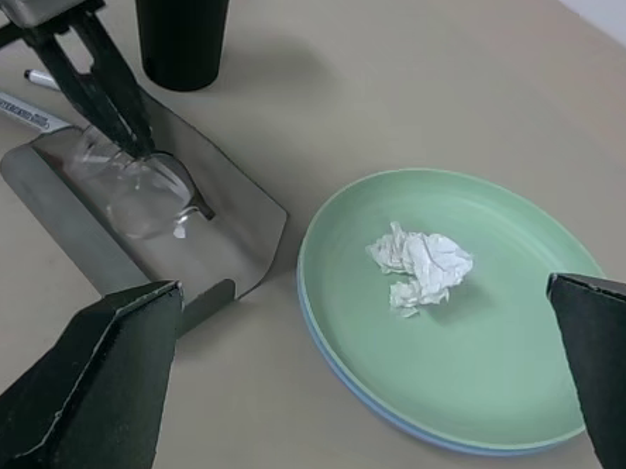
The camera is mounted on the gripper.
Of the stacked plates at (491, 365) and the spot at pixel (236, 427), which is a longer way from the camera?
the stacked plates at (491, 365)
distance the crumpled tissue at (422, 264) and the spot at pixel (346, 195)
66 mm
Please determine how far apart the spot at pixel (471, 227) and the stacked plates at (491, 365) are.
99 mm
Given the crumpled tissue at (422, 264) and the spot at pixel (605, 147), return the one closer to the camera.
the crumpled tissue at (422, 264)
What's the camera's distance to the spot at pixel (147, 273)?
287 mm
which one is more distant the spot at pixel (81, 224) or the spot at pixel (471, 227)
the spot at pixel (471, 227)
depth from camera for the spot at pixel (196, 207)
339 mm
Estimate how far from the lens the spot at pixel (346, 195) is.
348 mm
